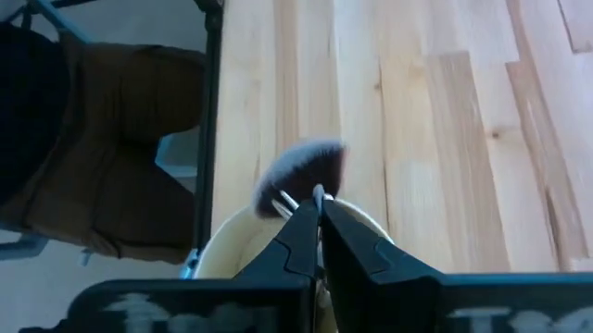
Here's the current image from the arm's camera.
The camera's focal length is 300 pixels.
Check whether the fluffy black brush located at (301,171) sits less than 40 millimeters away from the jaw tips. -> No.
